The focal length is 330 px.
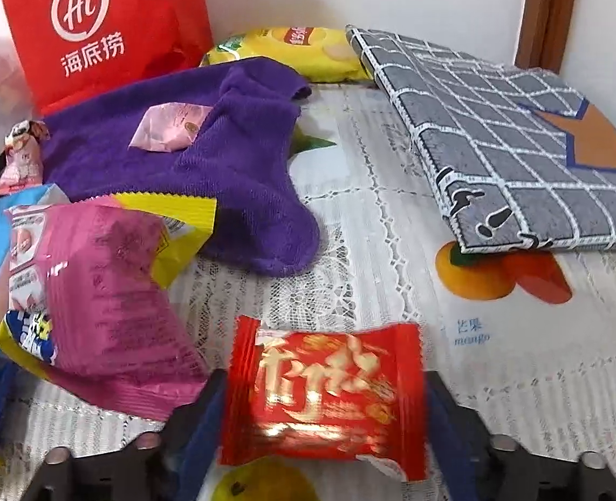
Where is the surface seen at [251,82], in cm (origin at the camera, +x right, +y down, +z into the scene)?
(-4.3, -12.7, 22.5)

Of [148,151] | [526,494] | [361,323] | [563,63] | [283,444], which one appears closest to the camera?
[526,494]

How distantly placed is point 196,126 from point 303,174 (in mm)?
96

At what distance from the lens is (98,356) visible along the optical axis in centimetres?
8.6

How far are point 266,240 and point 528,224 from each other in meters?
0.127

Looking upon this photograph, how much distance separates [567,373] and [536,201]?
0.090 metres

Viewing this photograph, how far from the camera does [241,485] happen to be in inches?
3.68

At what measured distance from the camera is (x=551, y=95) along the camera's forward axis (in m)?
0.266

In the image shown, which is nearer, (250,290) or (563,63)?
(250,290)

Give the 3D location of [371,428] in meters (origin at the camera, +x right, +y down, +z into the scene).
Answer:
(0.019, 0.054, 0.090)

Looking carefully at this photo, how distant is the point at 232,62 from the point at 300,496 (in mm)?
339

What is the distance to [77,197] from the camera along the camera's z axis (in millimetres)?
210

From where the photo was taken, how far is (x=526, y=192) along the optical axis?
0.150 m

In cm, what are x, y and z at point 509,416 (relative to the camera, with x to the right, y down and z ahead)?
(7.8, 6.2, 9.9)

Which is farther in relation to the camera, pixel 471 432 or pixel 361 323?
pixel 361 323

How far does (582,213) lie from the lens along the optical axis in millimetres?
141

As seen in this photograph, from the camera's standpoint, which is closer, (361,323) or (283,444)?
(283,444)

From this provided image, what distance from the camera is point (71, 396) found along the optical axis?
4.55 inches

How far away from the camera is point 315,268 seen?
0.154 m

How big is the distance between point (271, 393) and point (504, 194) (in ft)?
0.470

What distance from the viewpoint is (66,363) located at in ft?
0.280

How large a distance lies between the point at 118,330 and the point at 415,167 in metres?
0.190

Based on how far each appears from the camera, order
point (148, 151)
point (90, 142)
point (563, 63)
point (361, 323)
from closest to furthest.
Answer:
point (361, 323), point (148, 151), point (90, 142), point (563, 63)
